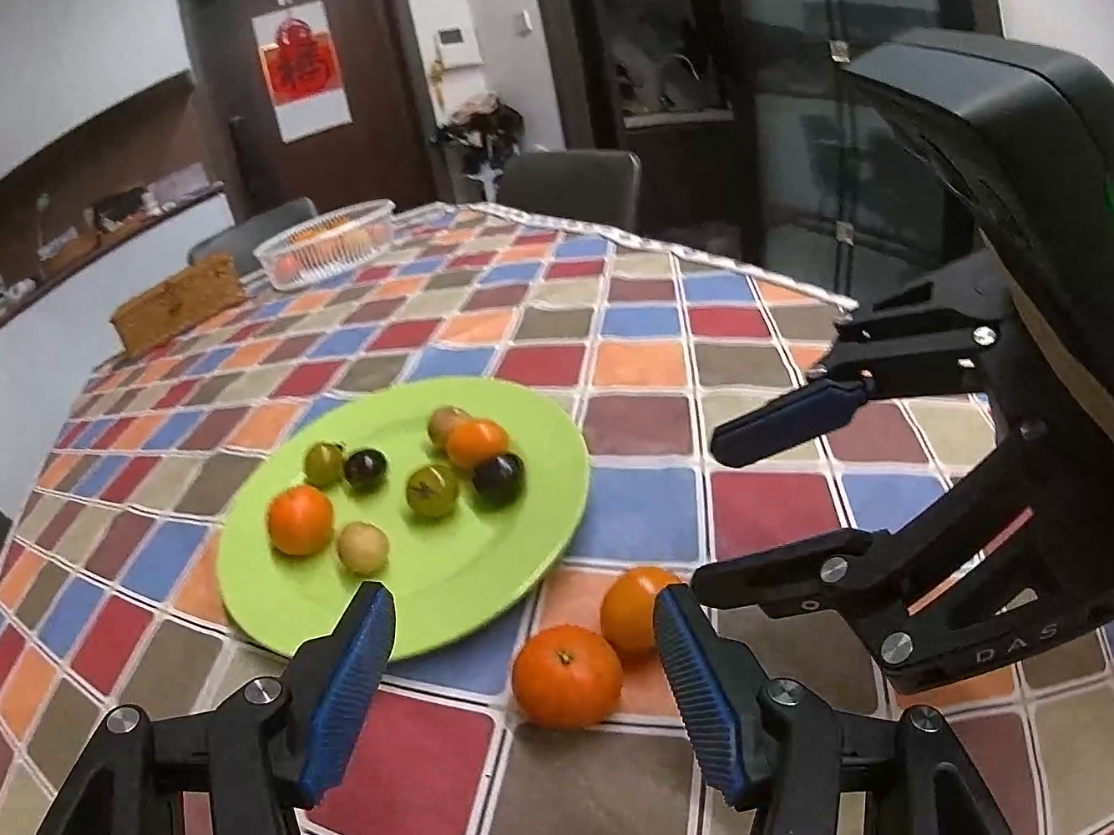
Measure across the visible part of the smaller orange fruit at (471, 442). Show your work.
True size ~ 3.4 cm
Endpoints: (447, 455), (501, 427)
Apparent size = sqrt((501 - 447)**2 + (455 - 427)**2) = 61 px
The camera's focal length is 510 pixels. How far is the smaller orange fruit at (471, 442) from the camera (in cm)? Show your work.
Depth = focal length * true size / apparent size = 510 * 3.4 / 61 = 28.4 cm
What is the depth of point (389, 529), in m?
0.28
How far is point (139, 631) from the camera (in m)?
0.24
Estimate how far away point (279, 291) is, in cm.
77.8
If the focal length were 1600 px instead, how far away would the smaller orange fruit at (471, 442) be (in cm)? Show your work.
Depth = focal length * true size / apparent size = 1600 * 3.4 / 61 = 89.2 cm
